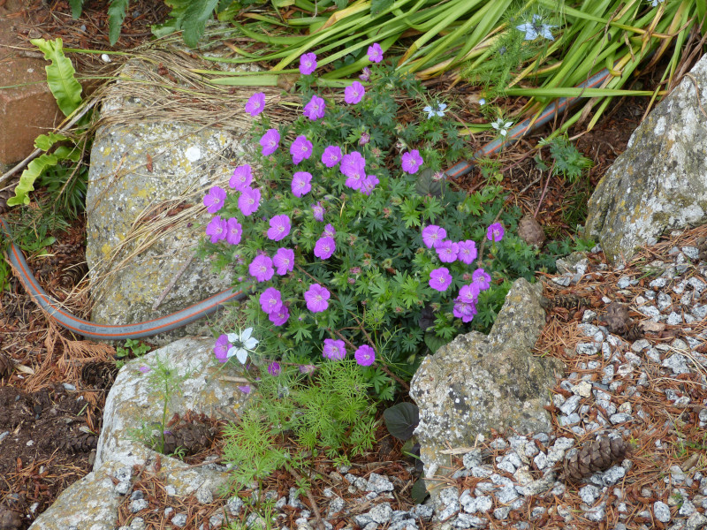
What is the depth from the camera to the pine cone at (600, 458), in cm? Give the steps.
Edge pixels: (563, 473), (626, 443)
True span across the view: about 8.1 cm
Span in the image = sqrt((626 - 563)^2 + (473 - 443)^2) = 70 px
Focal length: about 2230 px
Depth = focal length * true span / span in the image = 2230 * 8.1 / 70 = 258.0 cm
